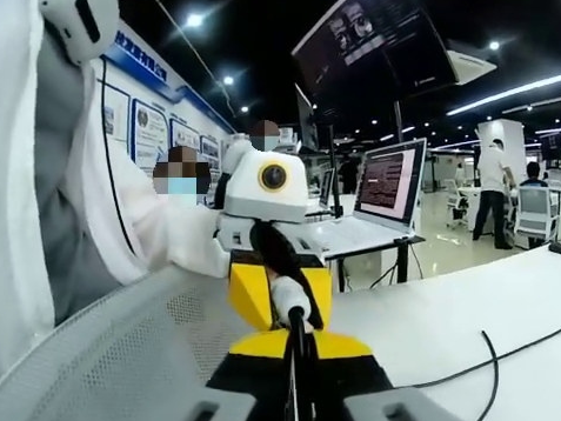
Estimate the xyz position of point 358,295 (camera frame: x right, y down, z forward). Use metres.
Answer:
(0.192, 0.213, 0.573)

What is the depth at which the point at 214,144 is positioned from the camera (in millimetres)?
3875

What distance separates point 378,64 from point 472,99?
437.7 centimetres

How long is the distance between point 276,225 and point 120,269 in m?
0.179

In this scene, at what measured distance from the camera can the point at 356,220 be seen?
30.89 inches

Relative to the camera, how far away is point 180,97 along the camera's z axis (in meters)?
2.672

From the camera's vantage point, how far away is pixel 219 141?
411.9 centimetres

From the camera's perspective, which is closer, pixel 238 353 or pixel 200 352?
pixel 238 353

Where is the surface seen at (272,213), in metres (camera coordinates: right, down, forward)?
(-0.008, 0.003, 0.227)

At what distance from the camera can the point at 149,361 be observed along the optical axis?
0.166 meters

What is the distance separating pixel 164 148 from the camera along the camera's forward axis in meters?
2.285

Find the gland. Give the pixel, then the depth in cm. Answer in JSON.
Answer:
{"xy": [289, 296], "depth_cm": 13.1}

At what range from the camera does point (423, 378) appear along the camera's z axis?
26.2cm

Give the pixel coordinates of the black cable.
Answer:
(299,332)

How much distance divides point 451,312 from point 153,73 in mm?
2908

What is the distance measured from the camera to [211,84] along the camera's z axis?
11.409 feet

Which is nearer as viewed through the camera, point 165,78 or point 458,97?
point 165,78

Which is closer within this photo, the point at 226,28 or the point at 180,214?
the point at 180,214

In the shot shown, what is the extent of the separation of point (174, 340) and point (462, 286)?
65.8cm
